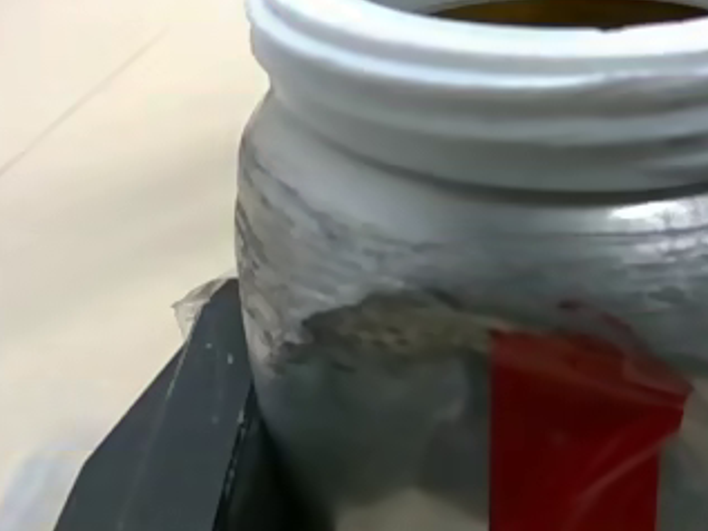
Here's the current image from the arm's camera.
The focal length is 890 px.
lens-to-pixel (436,402) distance: 0.06 m
pixel (651,114) depth from viewpoint: 0.05 m
pixel (242,378) range from camera: 0.07 m
range to pixel (613,150): 0.05 m
estimated depth of pixel (166,391): 0.07 m
distance from camera to pixel (170,364): 0.07 m
